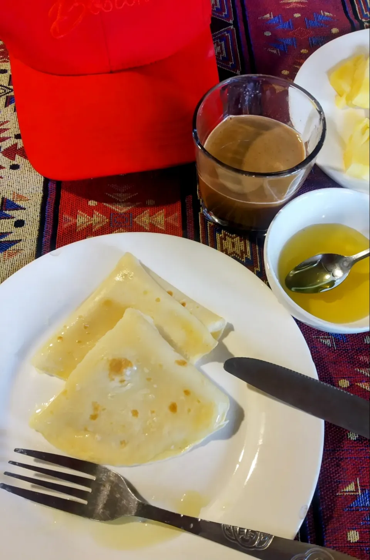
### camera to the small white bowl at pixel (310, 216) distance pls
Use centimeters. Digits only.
28.5

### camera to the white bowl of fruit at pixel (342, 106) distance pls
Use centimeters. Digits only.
30.8

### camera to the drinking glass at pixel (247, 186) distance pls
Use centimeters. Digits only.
32.8

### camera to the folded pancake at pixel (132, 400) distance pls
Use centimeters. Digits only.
32.3

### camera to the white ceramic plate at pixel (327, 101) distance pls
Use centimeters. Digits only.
32.5

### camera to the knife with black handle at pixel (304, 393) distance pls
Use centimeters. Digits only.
30.7

